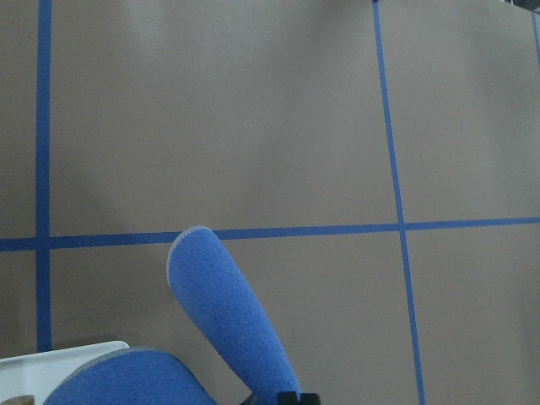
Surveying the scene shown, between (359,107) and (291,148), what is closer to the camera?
(291,148)

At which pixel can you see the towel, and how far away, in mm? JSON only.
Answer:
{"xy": [228, 321], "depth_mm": 209}

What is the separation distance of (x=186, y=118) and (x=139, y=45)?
0.08 m

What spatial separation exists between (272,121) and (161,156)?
0.436 ft

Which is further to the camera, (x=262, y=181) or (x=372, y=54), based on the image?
(x=372, y=54)

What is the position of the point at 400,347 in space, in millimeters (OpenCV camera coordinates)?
(158, 173, 477)

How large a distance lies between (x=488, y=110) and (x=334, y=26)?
30.7cm

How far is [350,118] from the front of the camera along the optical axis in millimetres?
493

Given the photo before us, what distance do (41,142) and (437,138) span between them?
0.49 meters

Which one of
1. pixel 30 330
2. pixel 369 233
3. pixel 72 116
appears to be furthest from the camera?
pixel 369 233

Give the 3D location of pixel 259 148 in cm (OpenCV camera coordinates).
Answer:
(-1.2, -6.1, 42.8)

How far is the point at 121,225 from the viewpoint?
13.88 inches

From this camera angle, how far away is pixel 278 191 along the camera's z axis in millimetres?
431

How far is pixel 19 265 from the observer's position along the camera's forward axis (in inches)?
12.34

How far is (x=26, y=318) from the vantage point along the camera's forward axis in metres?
0.31

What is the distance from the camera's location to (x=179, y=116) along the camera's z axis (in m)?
0.39

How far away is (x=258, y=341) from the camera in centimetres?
20.0

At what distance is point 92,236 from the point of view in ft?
1.12
